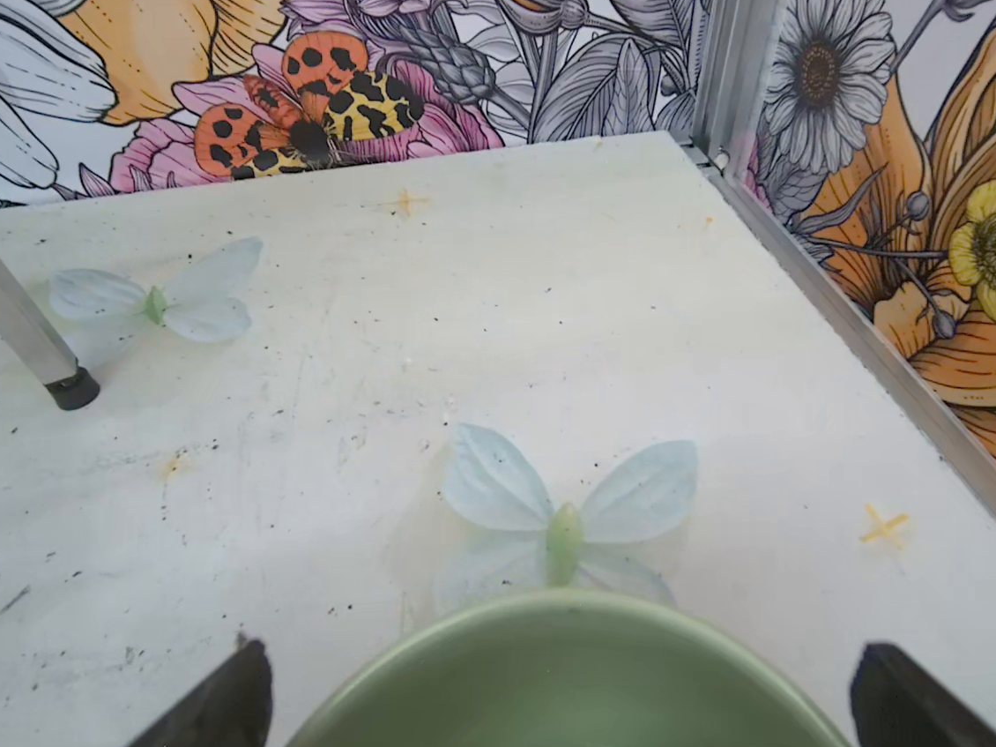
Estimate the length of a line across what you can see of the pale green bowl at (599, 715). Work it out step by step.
True span ~ 8.2 cm
Opposite edges: (313, 715), (823, 715)
Span in the image = 823 - 313 = 510 px
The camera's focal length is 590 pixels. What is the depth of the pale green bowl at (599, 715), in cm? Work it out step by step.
Depth = focal length * true span / span in the image = 590 * 8.2 / 510 = 9.5 cm
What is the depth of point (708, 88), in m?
0.46
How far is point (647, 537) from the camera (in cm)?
22.4
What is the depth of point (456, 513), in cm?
22.8
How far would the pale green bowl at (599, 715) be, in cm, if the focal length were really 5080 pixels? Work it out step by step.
Depth = focal length * true span / span in the image = 5080 * 8.2 / 510 = 81.7 cm
